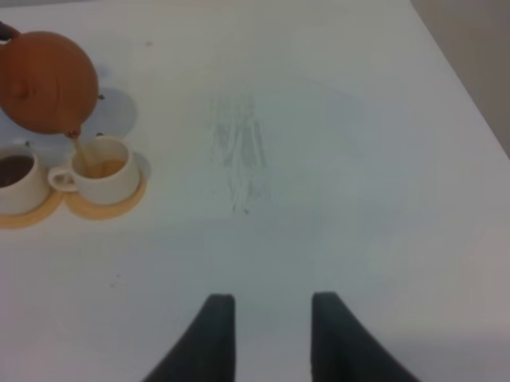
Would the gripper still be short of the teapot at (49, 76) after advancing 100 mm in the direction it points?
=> Yes
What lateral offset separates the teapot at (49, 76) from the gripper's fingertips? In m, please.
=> About 0.145 m left.
